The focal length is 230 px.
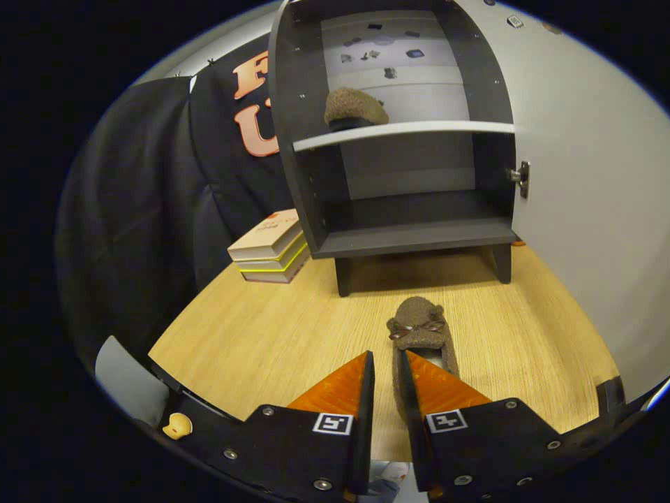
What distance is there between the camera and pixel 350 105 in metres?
0.26

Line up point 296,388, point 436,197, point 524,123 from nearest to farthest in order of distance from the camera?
point 524,123
point 296,388
point 436,197

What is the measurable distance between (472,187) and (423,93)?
319 millimetres

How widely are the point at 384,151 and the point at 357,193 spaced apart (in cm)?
14.8

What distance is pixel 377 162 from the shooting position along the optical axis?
542mm

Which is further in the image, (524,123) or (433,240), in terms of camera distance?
(433,240)

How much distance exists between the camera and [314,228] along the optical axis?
0.37 m

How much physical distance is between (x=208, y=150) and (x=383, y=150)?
2.628ft

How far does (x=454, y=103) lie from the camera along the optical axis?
393 millimetres

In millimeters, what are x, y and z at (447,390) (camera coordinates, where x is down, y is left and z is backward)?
(76, -49, -79)

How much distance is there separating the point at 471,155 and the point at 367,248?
411 millimetres

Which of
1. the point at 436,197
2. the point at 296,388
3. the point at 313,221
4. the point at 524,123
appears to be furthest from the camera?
the point at 436,197

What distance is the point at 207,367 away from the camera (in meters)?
0.34

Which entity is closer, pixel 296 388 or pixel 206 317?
pixel 296 388

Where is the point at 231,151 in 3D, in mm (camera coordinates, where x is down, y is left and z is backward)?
(-468, 455, -803)

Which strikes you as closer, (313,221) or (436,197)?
(313,221)

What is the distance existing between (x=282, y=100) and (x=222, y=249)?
90.4 centimetres

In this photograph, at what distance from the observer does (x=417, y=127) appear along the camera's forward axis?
0.784 feet

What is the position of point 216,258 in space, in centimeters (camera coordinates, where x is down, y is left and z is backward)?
(2.9, 58.1, -100.2)

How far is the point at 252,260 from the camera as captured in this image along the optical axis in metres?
0.55

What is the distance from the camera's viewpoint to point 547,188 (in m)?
0.17

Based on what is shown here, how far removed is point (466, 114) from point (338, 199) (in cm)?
41.2

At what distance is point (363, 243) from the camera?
1.191ft
